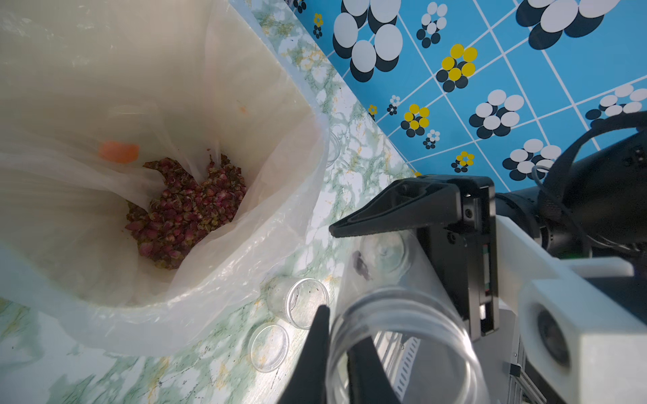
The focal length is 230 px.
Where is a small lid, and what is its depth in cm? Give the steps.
Location: (268, 341)
Opposite edges: (249, 347), (288, 347)
Span in pixels = 288 - 249 = 39 px
Real span ~ 6.7 cm
Distance = focal length * real span / span in pixels = 230 * 6.7 / 39 = 39.5 cm
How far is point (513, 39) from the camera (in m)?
0.458
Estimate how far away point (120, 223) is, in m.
0.288
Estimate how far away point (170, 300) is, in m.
0.133
